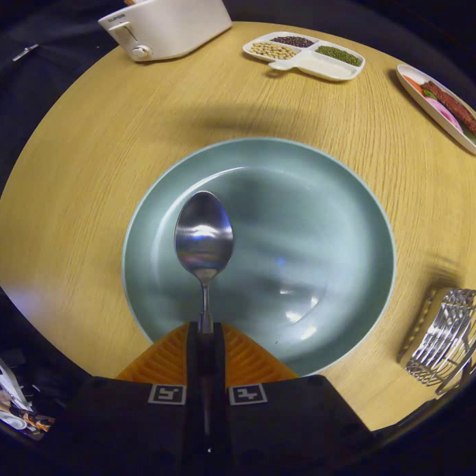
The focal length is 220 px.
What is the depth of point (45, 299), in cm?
22.2
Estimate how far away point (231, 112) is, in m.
0.194
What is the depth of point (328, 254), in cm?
15.0
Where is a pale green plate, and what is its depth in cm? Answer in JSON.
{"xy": [302, 287], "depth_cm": 15.2}
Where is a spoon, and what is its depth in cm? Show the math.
Pixel: (205, 232)
Edge pixels: (179, 262), (227, 262)
Span in the image = 227 - 179 = 48 px
True span ≈ 3.1 cm
Depth = focal length * true span / span in the image = 220 * 3.1 / 48 = 14.2 cm
